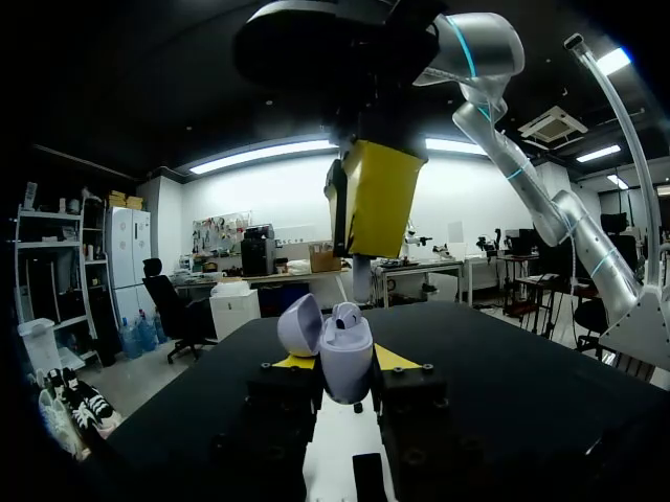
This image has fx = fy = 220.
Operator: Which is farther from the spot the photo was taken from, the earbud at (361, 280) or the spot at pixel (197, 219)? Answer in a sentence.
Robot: For the earbud at (361, 280) versus the spot at pixel (197, 219), the deeper object is the spot at pixel (197, 219).
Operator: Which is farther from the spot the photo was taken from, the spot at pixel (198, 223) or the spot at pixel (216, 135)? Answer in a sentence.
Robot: For the spot at pixel (198, 223) versus the spot at pixel (216, 135), the deeper object is the spot at pixel (198, 223).
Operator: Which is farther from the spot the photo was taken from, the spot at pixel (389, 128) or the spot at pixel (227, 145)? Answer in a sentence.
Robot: For the spot at pixel (389, 128) versus the spot at pixel (227, 145), the deeper object is the spot at pixel (227, 145).
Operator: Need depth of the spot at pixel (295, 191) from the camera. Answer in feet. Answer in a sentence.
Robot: Measured from the camera, the spot at pixel (295, 191) is 10.2 feet away.
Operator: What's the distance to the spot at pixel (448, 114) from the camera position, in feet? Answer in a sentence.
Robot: Along the camera's viewing axis, the spot at pixel (448, 114) is 8.7 feet out.
